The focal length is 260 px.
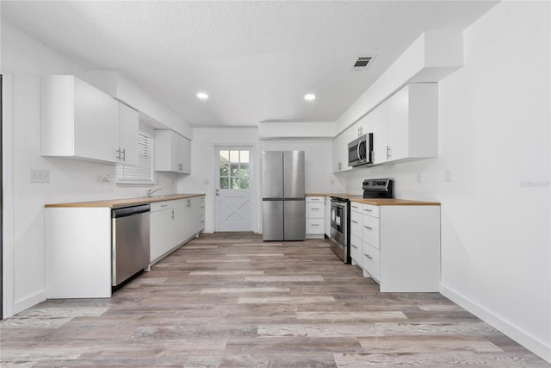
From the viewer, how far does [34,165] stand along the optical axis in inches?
90.2

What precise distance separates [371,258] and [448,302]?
29.9 inches

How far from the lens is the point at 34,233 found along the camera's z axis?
2289mm

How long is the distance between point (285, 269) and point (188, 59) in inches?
107

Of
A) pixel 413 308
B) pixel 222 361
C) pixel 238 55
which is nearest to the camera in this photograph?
pixel 222 361

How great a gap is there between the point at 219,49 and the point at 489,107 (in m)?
2.39

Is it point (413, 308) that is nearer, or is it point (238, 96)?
point (413, 308)

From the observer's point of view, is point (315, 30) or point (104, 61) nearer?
point (315, 30)

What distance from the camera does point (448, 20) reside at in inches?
83.5

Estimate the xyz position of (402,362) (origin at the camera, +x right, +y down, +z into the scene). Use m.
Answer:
(0.78, 1.09, 1.56)

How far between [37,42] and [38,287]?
7.41 feet

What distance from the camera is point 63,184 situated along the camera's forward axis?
2.60 meters

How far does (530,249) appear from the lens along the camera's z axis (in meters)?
1.67

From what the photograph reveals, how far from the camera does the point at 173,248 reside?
4.08m

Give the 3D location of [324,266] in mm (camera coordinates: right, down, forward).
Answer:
(650, 1104, 3410)

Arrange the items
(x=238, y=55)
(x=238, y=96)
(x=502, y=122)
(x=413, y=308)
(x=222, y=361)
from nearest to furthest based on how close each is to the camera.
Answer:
(x=222, y=361)
(x=502, y=122)
(x=413, y=308)
(x=238, y=55)
(x=238, y=96)

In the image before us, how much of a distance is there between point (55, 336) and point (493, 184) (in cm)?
344

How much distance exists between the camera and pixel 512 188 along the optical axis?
1.79 m

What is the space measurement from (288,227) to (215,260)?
69.4 inches

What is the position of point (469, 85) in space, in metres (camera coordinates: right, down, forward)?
(1.67, -0.84, 2.20)

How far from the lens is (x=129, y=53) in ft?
8.52

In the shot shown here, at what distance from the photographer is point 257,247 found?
14.8ft
